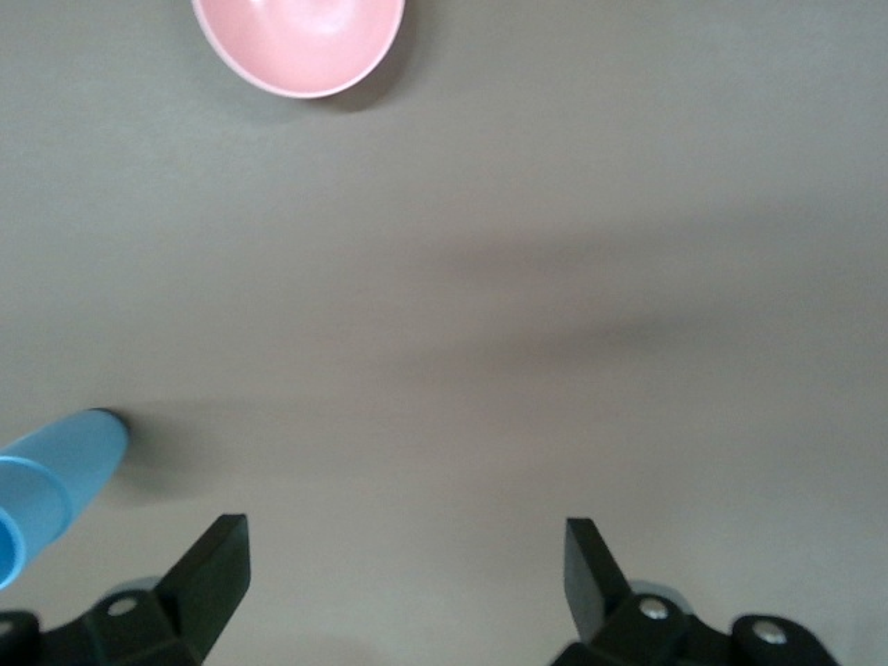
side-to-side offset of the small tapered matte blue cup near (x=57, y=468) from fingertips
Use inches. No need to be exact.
11 inches left or so.
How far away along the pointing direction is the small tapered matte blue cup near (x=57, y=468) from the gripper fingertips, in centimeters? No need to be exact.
It's 23 centimeters.
